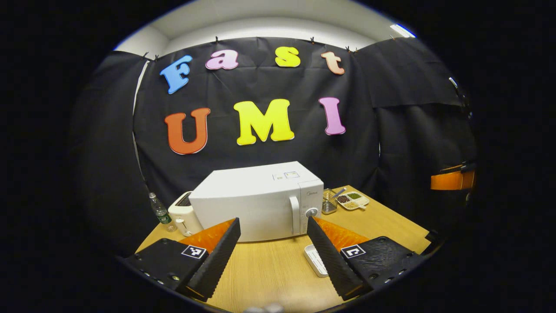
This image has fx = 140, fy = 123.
[request] Can you tell how far the spot at pixel (300, 179) is from the camera? In centimetres, please. Leave out the unit.
[reply] 40.2
[request] How far away from the viewer does the spot at pixel (288, 188) sit? In centimetres, please. Leave out the unit.
[reply] 35.7
[request] Next, the distance between the spot at pixel (292, 228) and the spot at pixel (237, 185). In centimetres, please. Leave out the unit.
[reply] 22.8
[request] depth from camera for the spot at pixel (208, 218)
In centimetres, please. Leave out the unit.
[reply] 34.3
